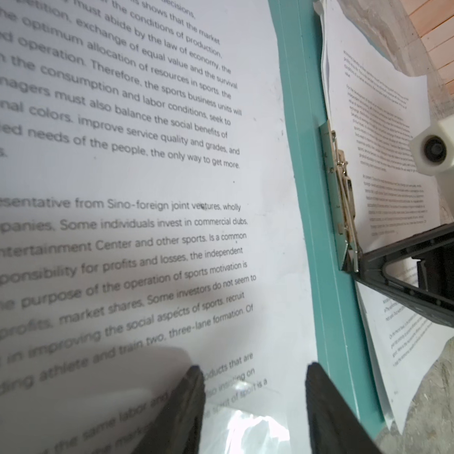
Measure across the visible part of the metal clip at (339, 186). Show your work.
Real size ≈ 9.2 cm
Opposite edges: (332, 130), (351, 270)
Size in pixels = √((351 - 332)² + (270 - 130)²) = 141 px
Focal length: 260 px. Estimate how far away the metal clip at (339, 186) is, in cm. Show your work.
Depth = focal length × real size / size in pixels = 260 × 9.2 / 141 = 17.0 cm
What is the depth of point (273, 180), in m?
0.141
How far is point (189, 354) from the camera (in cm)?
9.8
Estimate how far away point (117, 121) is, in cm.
9.2
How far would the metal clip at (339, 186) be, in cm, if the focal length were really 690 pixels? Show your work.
Depth = focal length × real size / size in pixels = 690 × 9.2 / 141 = 45.0 cm
